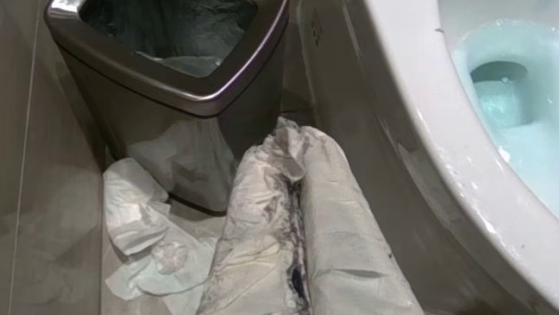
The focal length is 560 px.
Which of point (147, 115) and point (21, 294) is at the front, depth-wise?
Answer:
point (21, 294)
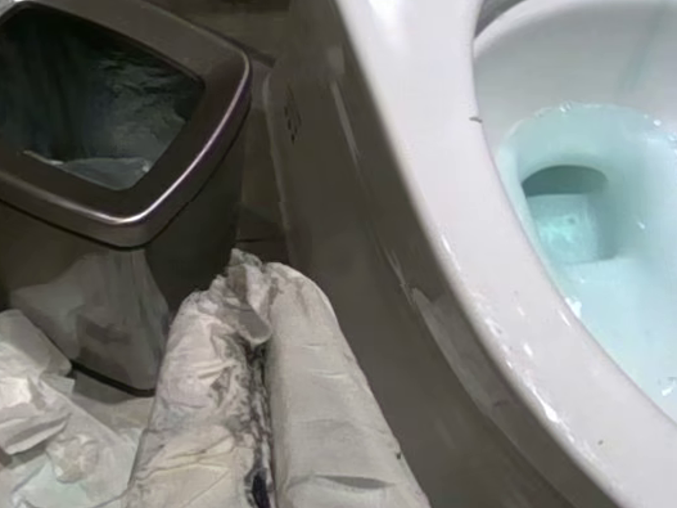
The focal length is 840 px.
Which of the square silver-rimmed waste bin at (72, 130) and point (492, 256) is at the front, depth-wise?
Answer:
point (492, 256)
